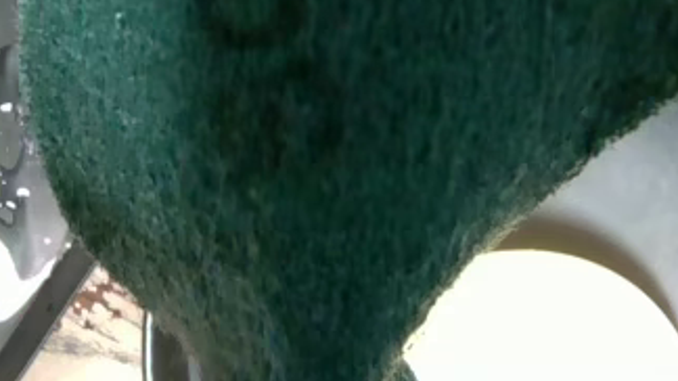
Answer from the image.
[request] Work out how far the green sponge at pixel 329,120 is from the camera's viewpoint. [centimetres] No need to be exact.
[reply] Around 6 centimetres.
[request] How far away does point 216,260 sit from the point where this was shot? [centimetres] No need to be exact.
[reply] Estimated at 7 centimetres.
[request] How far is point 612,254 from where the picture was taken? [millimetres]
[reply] 297 millimetres or so.
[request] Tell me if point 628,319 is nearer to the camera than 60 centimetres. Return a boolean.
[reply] true
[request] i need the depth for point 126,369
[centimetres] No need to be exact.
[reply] It's about 27 centimetres away.
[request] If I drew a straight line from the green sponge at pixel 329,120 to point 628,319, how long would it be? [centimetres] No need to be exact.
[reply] It's about 27 centimetres.
